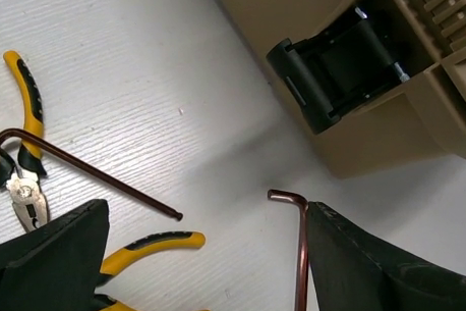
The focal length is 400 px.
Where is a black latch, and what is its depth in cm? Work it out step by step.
Location: (336, 69)
Opposite edges: (292, 92), (388, 33)
Span in the image = √((388 - 292)² + (92 - 33)²) = 113 px
Real span ≈ 6.1 cm
Depth = focal length × real span / span in the image = 400 × 6.1 / 113 = 21.6 cm
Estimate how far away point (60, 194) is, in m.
0.294
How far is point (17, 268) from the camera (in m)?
0.085
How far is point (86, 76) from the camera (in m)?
0.320
